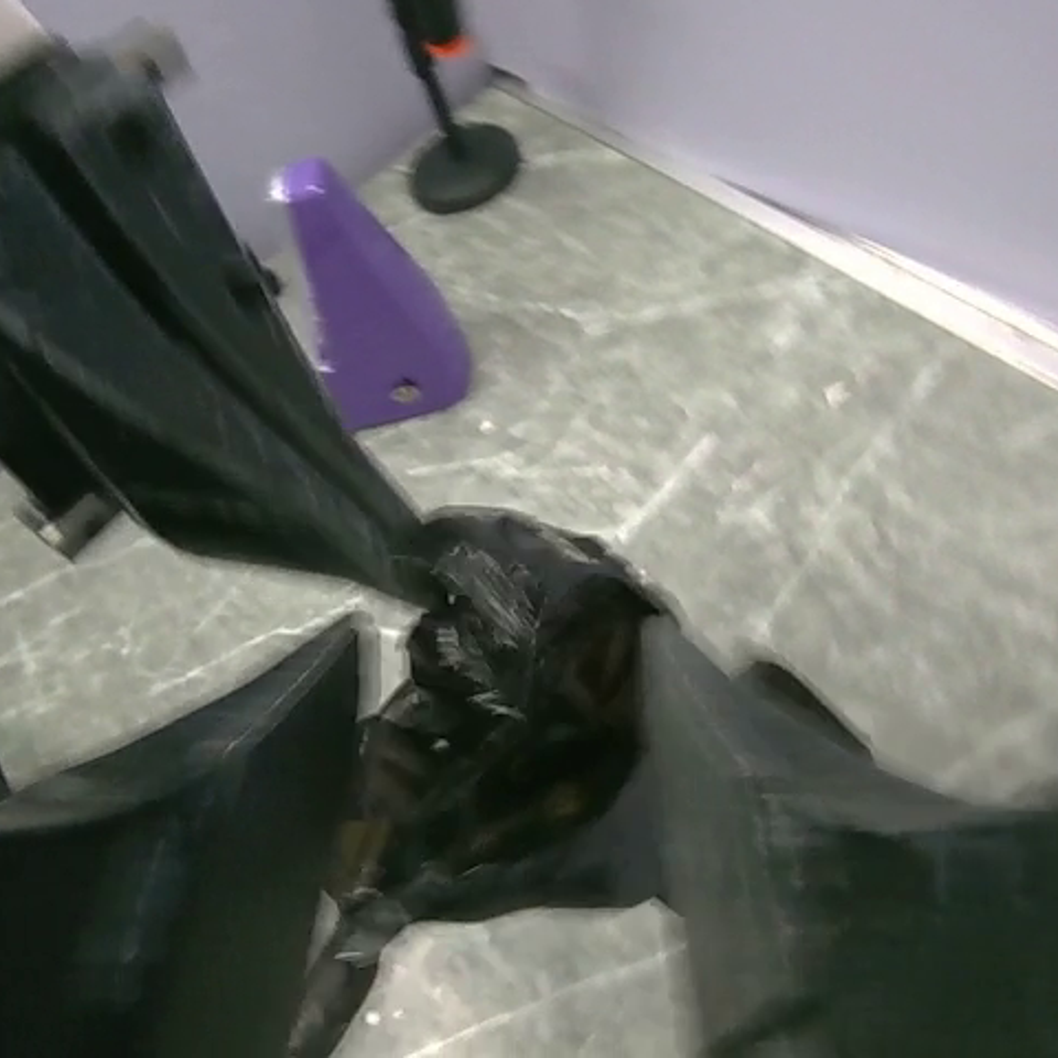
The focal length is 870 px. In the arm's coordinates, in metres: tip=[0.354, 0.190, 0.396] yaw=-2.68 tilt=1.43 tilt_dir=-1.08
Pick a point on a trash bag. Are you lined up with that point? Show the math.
Trash bag: at (501, 787)
Spot straight below the gripper: (551, 702)
Offset right in the image ≈ -0.011 m
Offset up in the image ≈ -0.017 m
Image right, in the arm's axes = (cos(yaw), sin(yaw)) = (cos(-2.68), sin(-2.68)) = (-0.895, -0.445)
Image up, in the arm's axes = (-sin(yaw), cos(yaw)) = (0.445, -0.895)
Move = offset right × image right + offset up × image up = -0.011 × (-0.895, -0.445) + (-0.017) × (0.445, -0.895) = (0.002, 0.020) m
Target = tip + move = (0.354, 0.190) + (0.002, 0.020) = (0.356, 0.210) m
Distance to move = √(0.002² + 0.020²) = 0.02010 m
Lined up (within 0.02 m)? 0.02010 ≥ 0.02, so no
